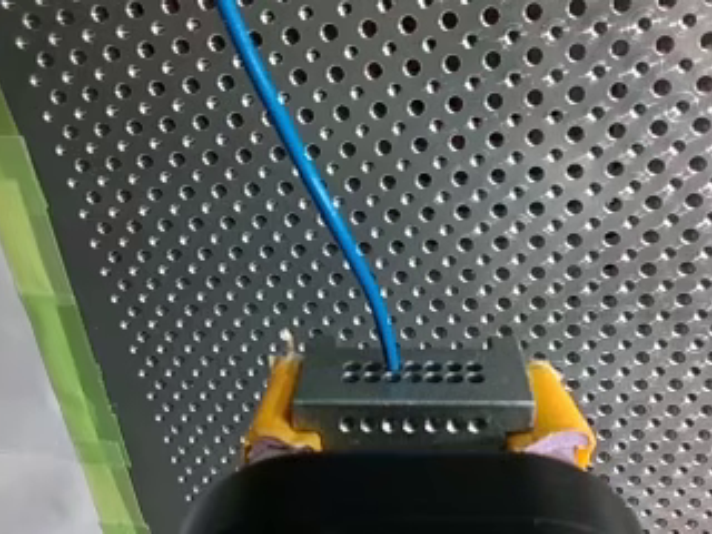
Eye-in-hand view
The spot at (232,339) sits 45 cm from the camera.
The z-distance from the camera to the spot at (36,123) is 40 cm.
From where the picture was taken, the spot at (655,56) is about 31 cm away.
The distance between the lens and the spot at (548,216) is 36 cm.
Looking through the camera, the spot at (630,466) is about 43 cm away.
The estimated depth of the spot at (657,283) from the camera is 37 cm.
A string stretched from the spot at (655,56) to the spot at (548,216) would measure 9 cm.
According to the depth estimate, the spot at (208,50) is 36 cm from the camera.
